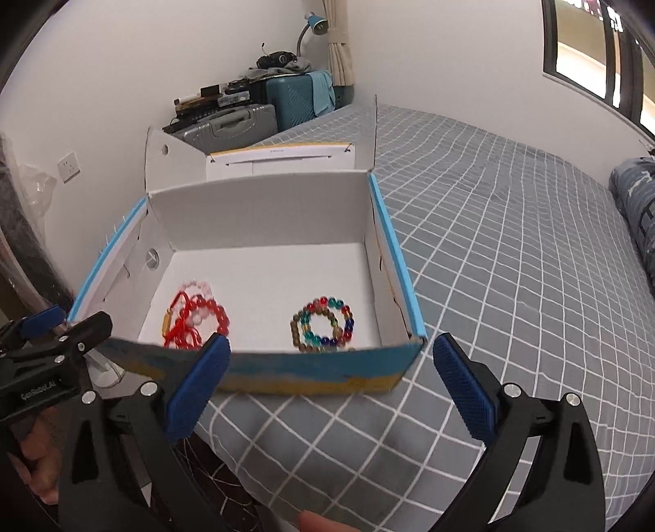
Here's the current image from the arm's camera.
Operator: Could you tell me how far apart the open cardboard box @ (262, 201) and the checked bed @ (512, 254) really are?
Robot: My estimate is 431 mm.
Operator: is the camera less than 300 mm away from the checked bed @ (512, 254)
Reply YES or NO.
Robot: NO.
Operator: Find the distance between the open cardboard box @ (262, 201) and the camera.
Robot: Close to 325 mm.
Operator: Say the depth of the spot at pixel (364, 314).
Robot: 296 mm or so.
